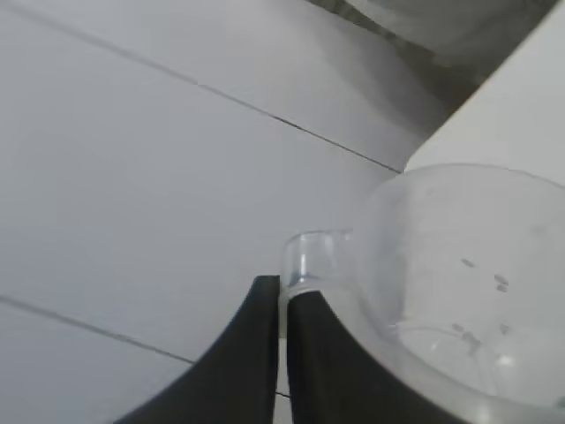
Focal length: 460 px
camera to pixel (49, 260) distance pls
(Unit: millimeters)
448
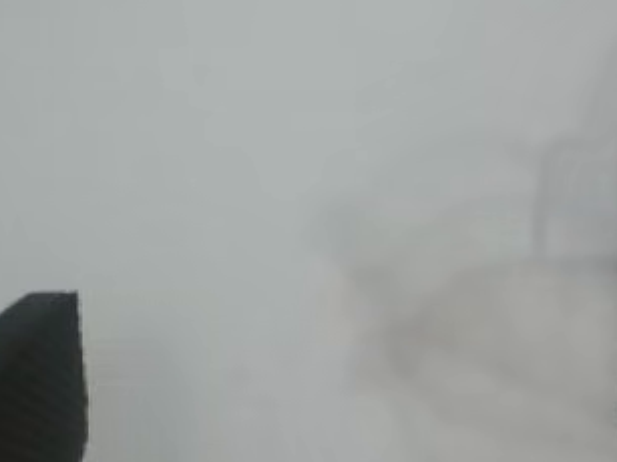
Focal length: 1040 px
camera to pixel (222, 51) distance pls
(Unit: millimeters)
376
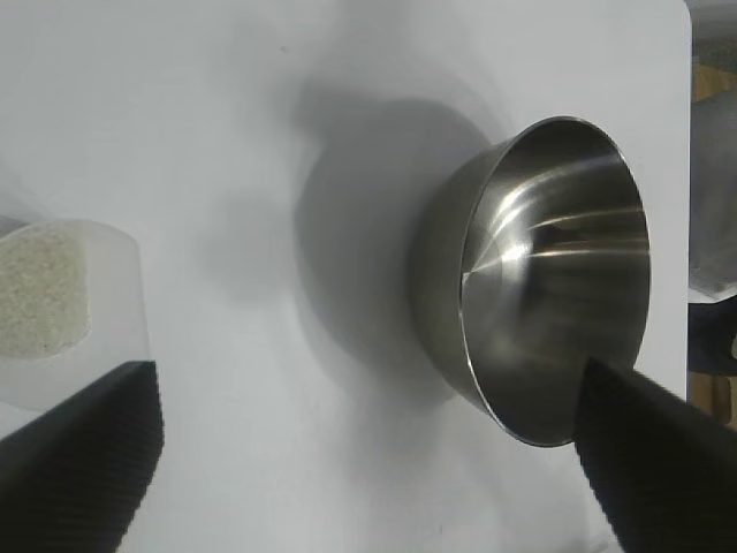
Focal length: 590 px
camera to pixel (29, 203) distance pls
(Unit: millimeters)
293
